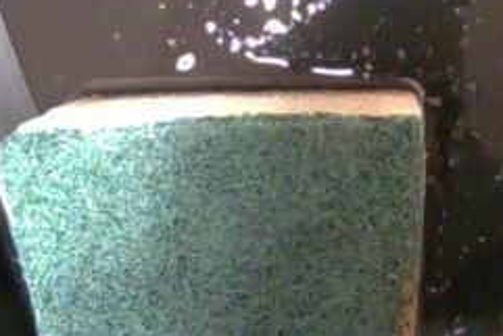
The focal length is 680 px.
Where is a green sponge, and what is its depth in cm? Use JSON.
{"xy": [226, 284], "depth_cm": 8.4}
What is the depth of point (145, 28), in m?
0.111
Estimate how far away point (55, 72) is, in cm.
11.6
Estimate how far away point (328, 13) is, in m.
0.105
